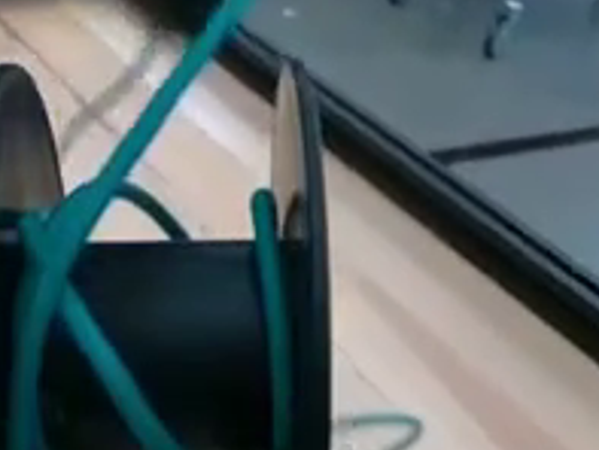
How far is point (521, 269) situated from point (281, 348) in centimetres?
32.6

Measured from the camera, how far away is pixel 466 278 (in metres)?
0.430

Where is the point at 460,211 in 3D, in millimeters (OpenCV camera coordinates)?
(70, -5, 444)

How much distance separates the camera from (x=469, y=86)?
281.8 centimetres

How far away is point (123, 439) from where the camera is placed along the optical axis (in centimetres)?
11.6

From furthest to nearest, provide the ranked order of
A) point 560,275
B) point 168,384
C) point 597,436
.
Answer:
point 560,275 → point 597,436 → point 168,384

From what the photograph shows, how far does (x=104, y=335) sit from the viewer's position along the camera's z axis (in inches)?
4.49

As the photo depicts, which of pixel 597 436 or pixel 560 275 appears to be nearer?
pixel 597 436

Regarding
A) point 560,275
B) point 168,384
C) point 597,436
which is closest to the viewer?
point 168,384

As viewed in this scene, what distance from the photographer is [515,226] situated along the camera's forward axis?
43.5 centimetres

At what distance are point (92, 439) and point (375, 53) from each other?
9.236 ft

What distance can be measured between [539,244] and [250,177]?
13.4 centimetres

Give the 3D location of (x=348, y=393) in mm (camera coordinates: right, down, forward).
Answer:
(16, 60, 345)

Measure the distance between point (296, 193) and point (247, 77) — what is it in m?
0.448

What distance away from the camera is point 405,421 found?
1.113ft

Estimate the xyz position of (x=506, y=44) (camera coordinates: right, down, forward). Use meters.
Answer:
(0.624, -0.545, 3.170)

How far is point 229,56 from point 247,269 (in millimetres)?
458

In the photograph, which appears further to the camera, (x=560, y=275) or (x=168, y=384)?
(x=560, y=275)

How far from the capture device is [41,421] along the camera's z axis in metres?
0.114

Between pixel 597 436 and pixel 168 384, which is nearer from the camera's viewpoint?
pixel 168 384

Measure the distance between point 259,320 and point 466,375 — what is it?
0.266 m

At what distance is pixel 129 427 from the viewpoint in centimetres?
11.4

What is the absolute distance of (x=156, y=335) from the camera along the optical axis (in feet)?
0.374
